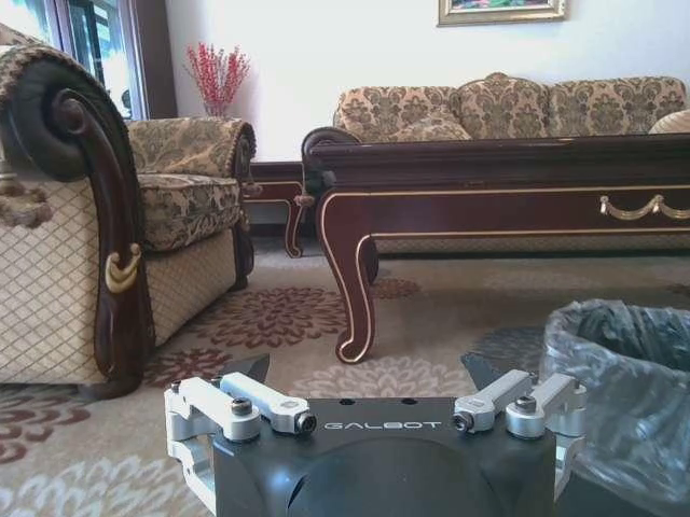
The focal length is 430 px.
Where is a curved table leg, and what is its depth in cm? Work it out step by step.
Pixel: (343, 232)
Opposite edges: (339, 198), (362, 358)
Span in pixels = √((362 − 339)² + (358 − 198)²) = 162 px
Real span ≈ 38.6 cm
Distance = focal length × real span / span in pixels = 430 × 38.6 / 162 = 102.5 cm
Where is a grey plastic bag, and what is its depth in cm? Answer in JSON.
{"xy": [640, 433], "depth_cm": 41.2}
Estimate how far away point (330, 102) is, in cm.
289.2
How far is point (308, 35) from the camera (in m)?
2.803
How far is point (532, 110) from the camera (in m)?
2.525
